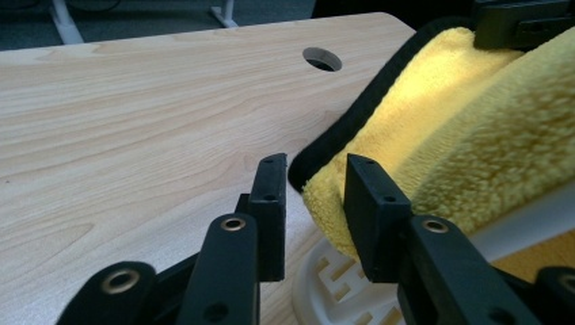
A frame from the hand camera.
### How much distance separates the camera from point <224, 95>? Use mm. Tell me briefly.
About 262 mm from the camera.

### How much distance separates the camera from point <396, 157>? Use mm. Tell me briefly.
About 120 mm from the camera.

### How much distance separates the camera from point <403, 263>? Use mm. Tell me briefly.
About 73 mm from the camera.

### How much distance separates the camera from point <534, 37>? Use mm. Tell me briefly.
About 169 mm from the camera.

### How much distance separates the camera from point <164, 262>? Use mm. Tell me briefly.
About 161 mm from the camera.

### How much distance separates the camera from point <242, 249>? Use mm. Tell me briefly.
About 64 mm from the camera.

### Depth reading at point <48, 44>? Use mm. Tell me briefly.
Approximately 1145 mm.

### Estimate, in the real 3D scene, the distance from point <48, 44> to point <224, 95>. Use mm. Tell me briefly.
About 1314 mm apart.

